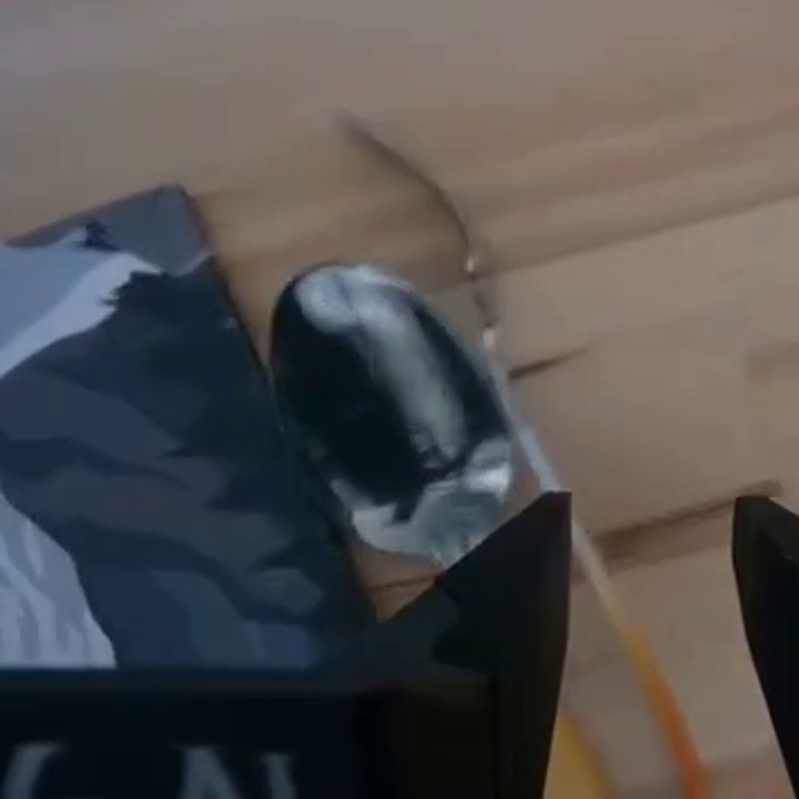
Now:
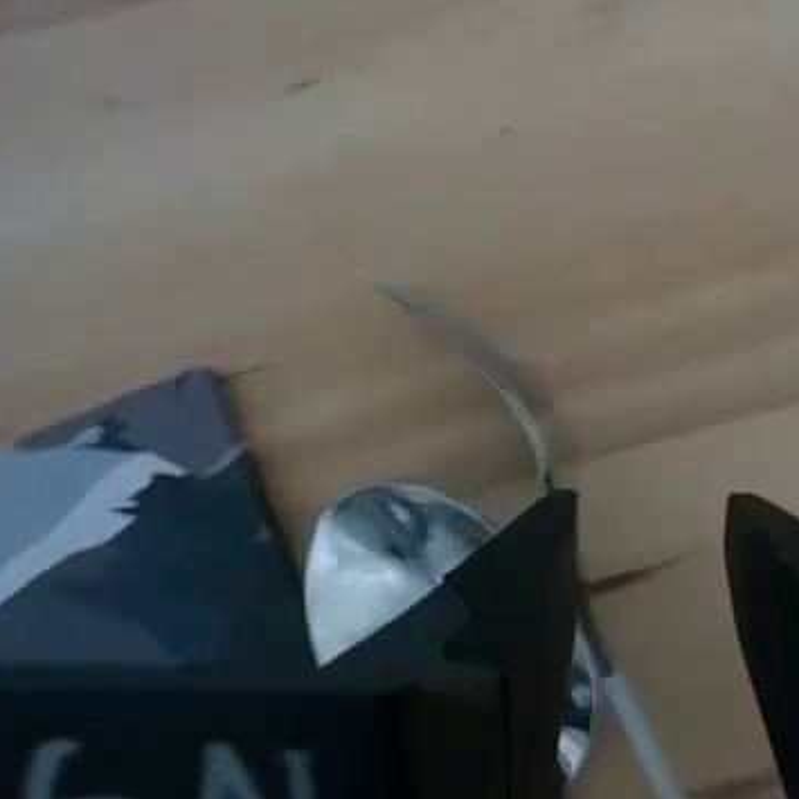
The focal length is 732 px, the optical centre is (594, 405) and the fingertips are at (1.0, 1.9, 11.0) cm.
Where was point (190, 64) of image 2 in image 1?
out of view
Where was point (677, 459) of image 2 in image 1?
[583, 272]
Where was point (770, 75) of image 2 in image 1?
out of view
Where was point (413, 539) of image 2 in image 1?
[359, 308]
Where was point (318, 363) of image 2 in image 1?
[275, 186]
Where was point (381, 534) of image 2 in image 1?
[332, 305]
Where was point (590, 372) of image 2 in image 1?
[512, 201]
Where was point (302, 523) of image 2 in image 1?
[262, 310]
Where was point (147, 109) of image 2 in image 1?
out of view
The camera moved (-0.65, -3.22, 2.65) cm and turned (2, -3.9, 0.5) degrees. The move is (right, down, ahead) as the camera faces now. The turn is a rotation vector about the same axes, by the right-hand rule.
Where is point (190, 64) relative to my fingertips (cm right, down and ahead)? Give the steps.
Match in image 1: out of view, so can't triangulate
Estimated depth ≈ 13.6 cm
Right of the camera = (x − centre x) × depth / focal length = (190 − 594) × 13.6 / 732 = -7.5 cm
Down from the camera = (y − centre y) × depth / focal length = (64 − 405) × 13.6 / 732 = -6.3 cm
From the fingertips = (right, down, depth) − fingertips = (-7.5, -6.3, 13.6) − (1.0, 1.9, 11.0) = (-8.5, -8.2, 2.6) cm
Would the fingertips close on that exact spot? no
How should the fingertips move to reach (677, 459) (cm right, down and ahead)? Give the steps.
Match in image 1: (583, 272)
Lens distortion: small
Corrected for the turn = (583, 272) rotated by (-2, 3.9, -0.5) degrees = (632, 298)
Shift in y = 298 − 459 = -161 px
Pixels from centre = 298 − 405 = -107 px
Depth = (focal length × move down − pixels from centre × move ahead) / shift = (732 × (-3.22) − (-107) × 2.65) / (-161) = (-2357.04 − (-283.55)) / (-161) = -2073.49 / (-161) = 12.9 cm
Right of the camera = (x − centre x) × depth / focal length = (677 − 594) × 12.9 / 732 = 1.5 cm
Down from the camera = (y − centre y) × depth / focal length = (459 − 405) × 12.9 / 732 = 1.0 cm
From the fingertips = (right, down, depth) − fingertips = (1.5, 1.0, 12.9) − (1.0, 1.9, 11.0) = (0.5, -0.9, 1.9) cm
Would the fingertips close on that exact spot? no
